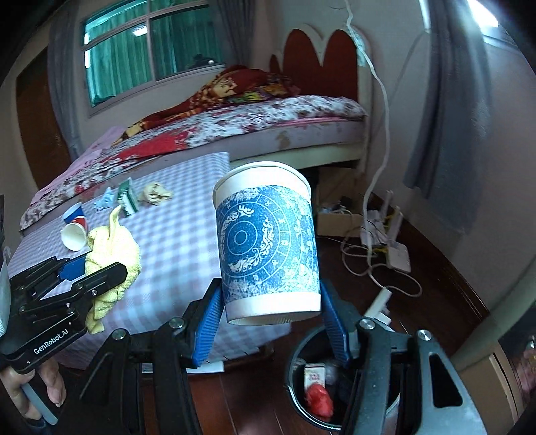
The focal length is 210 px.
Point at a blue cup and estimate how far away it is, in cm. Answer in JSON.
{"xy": [268, 263], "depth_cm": 9.1}
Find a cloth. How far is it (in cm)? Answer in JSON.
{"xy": [155, 192], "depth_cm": 39.5}
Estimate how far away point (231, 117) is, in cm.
69.4
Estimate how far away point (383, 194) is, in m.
0.92
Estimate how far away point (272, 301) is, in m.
0.09
